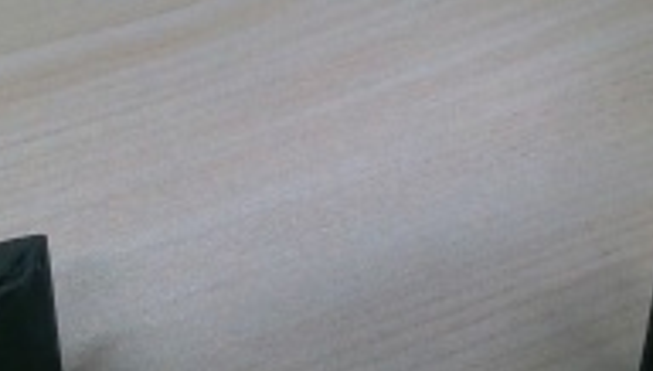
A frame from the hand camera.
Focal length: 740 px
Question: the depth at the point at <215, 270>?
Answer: Depth: 0.111 meters.

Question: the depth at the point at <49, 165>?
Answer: Depth: 0.120 meters.

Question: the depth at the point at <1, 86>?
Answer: Depth: 0.128 meters.

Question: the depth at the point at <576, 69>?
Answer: Depth: 0.136 meters.

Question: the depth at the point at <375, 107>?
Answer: Depth: 0.129 meters.

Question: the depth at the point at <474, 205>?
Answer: Depth: 0.120 meters.

